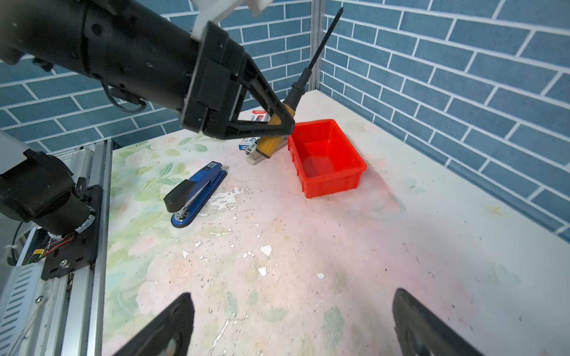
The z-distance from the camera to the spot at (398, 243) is 35.8 cm.
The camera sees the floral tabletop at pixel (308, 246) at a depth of 35.7 cm.
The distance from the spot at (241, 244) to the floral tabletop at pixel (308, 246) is 12.1 cm.
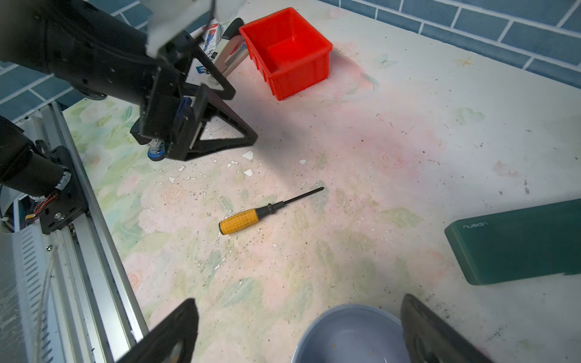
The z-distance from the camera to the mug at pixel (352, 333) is 21.8 cm.
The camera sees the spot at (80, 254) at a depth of 32.8 cm.
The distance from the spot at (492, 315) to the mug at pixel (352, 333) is 15.4 cm.
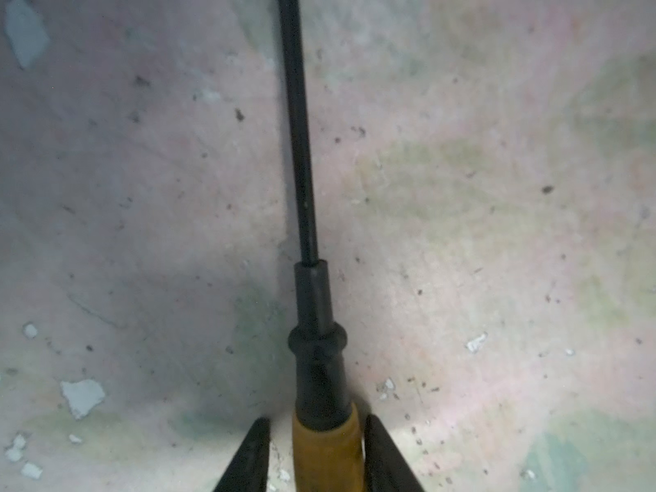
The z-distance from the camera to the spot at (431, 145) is 7.0 cm.
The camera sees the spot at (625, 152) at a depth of 7.3 cm.
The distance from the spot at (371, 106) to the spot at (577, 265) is 7.2 cm.
